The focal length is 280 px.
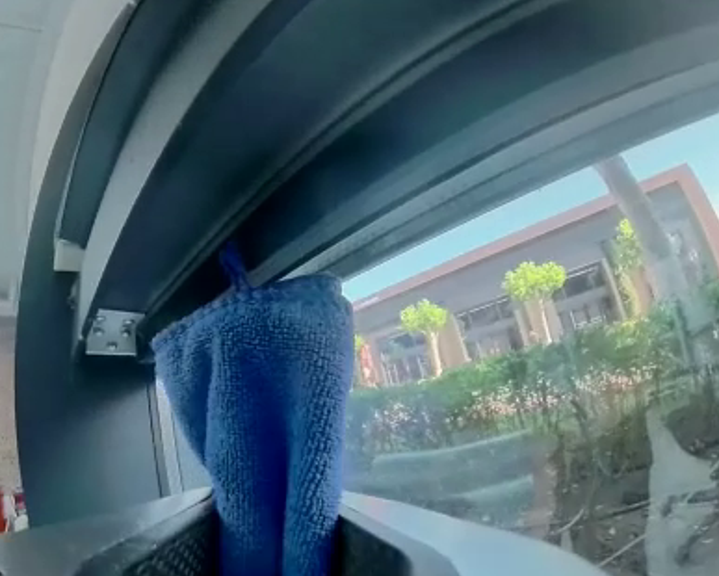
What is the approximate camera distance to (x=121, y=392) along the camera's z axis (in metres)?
0.16

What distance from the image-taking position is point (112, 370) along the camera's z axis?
0.16 metres

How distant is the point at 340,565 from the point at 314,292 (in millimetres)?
85

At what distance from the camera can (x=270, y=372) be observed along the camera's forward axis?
73 millimetres

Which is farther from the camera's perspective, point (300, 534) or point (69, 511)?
point (69, 511)

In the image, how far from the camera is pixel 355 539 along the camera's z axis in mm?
59

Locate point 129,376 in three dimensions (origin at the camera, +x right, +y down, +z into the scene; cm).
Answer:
(-19.1, 6.8, 17.4)

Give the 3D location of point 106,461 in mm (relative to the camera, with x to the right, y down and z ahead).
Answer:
(-191, 130, 129)

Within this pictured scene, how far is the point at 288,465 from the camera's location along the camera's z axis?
6.3cm

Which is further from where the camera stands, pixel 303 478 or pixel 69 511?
pixel 69 511

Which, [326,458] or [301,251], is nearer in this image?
[326,458]

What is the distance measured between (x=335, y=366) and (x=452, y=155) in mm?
77

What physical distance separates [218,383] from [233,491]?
0.106 ft

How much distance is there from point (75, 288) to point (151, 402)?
121mm

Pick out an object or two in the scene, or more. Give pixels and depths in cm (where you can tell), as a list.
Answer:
- blue cloth [266,482]: 6.1 cm
- dark crossbar [420,91]

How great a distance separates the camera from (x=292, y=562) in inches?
2.14

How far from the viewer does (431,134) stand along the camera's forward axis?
0.09 meters

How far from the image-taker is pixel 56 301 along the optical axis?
14.4 cm
